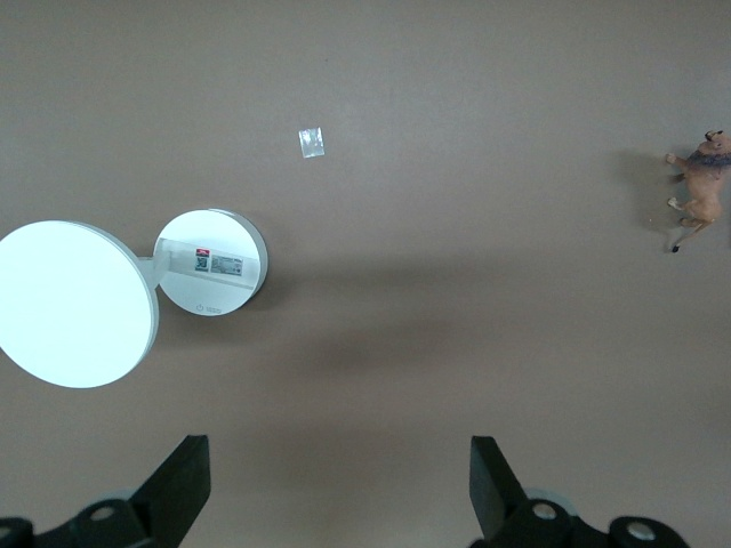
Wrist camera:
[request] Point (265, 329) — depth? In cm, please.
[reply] Maybe 53.0 cm.
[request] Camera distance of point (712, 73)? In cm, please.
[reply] Close to 47.3 cm.
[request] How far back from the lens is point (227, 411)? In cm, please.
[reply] Close to 55.1 cm.
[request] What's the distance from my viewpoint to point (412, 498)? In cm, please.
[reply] Estimated at 57.5 cm.
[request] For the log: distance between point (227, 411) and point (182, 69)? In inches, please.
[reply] Approximately 15.8 in.
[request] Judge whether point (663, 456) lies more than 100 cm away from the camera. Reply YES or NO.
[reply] NO
